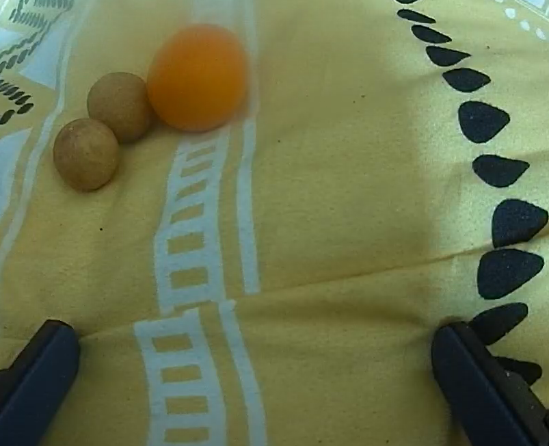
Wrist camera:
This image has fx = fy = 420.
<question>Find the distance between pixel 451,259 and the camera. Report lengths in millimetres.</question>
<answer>97 millimetres</answer>
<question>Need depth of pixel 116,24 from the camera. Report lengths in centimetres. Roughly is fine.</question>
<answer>16 centimetres</answer>
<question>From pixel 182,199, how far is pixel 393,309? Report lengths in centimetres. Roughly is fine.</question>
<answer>6 centimetres</answer>
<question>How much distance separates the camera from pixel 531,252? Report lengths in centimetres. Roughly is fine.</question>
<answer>9 centimetres</answer>
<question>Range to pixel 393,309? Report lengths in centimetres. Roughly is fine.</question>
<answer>9 centimetres</answer>
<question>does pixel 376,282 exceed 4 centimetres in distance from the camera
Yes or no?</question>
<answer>yes</answer>
